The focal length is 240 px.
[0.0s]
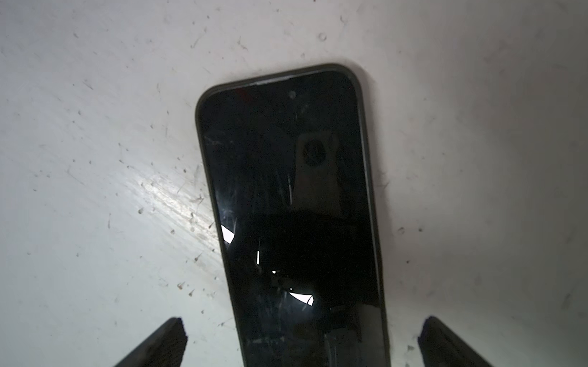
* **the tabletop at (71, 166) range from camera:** 12.8 cm
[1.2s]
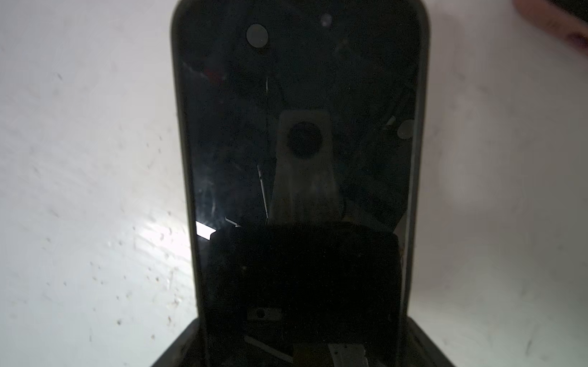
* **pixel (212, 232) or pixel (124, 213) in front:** pixel (212, 232)
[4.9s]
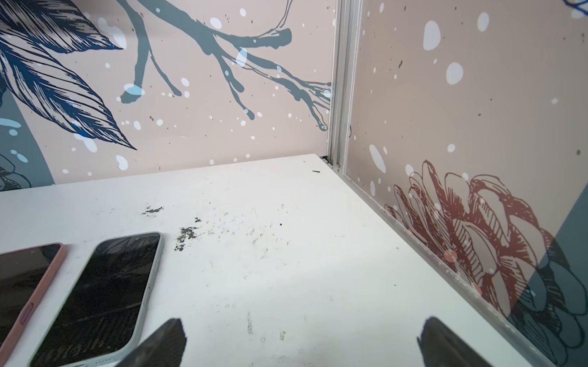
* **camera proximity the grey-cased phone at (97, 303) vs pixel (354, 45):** the grey-cased phone at (97, 303)
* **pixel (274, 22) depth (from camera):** 46.8 cm
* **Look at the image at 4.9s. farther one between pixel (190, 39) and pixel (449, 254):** pixel (190, 39)
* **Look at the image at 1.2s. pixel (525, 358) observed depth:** 12.3 cm
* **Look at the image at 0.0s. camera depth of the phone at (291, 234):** 11.6 cm
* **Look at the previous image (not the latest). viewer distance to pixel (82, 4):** 11.5 cm
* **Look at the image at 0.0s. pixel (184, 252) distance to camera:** 12.8 cm
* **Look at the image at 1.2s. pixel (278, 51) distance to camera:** 7.2 cm
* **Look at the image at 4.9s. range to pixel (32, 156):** 44.0 cm
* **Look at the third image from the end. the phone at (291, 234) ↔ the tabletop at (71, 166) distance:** 11.7 cm
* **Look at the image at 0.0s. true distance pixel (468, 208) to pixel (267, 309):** 11.0 cm
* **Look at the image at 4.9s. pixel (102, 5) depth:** 39.6 cm
